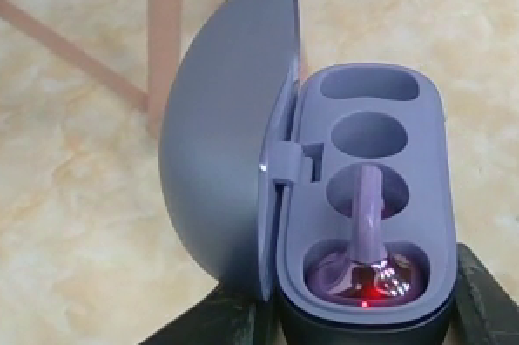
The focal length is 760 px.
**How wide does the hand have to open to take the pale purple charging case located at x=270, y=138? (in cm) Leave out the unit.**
5.4

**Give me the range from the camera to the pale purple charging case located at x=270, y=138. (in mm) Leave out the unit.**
105

